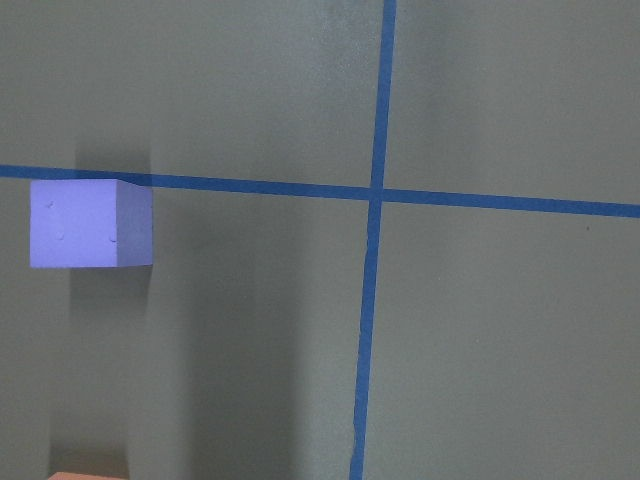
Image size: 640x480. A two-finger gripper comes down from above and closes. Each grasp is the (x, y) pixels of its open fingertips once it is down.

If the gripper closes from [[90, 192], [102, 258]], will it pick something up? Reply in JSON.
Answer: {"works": false, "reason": "too_narrow"}

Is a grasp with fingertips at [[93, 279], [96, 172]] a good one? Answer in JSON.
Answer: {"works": true}

